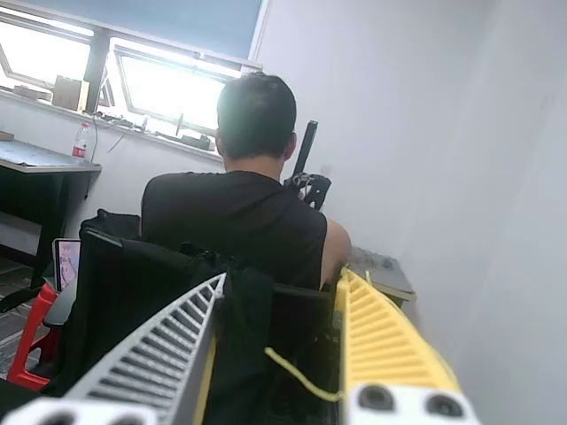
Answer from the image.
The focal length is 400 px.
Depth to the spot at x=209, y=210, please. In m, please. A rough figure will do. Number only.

0.7

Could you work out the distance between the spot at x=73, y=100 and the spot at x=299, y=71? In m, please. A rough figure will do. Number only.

1.5

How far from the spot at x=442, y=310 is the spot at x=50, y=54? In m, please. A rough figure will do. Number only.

2.8

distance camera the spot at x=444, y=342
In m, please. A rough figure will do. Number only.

1.7

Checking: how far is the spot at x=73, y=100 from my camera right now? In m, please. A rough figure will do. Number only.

2.6

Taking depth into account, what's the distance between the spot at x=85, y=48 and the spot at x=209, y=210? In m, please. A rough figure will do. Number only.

2.4

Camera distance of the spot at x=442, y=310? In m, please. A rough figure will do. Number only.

1.8

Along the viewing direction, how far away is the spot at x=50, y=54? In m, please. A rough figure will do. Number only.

2.6

